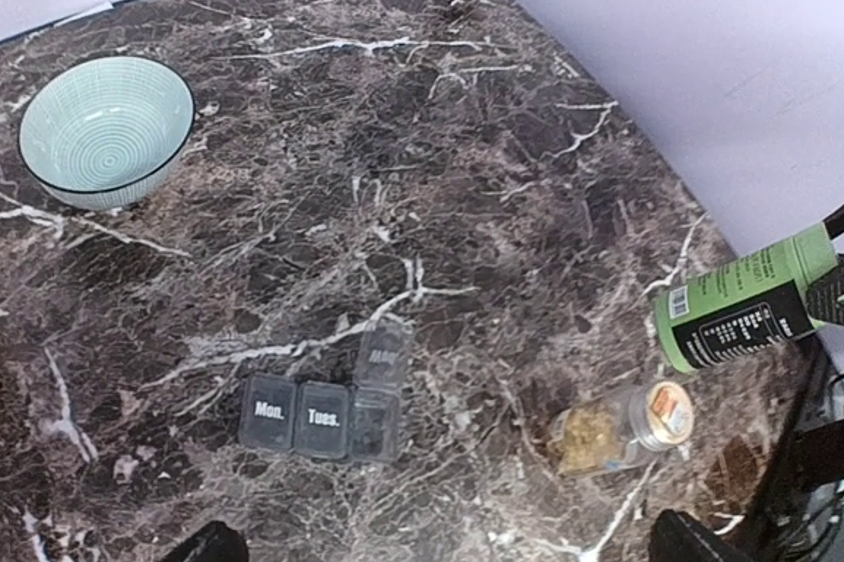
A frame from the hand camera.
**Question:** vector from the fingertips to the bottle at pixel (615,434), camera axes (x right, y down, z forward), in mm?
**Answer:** [98, 30, 174]

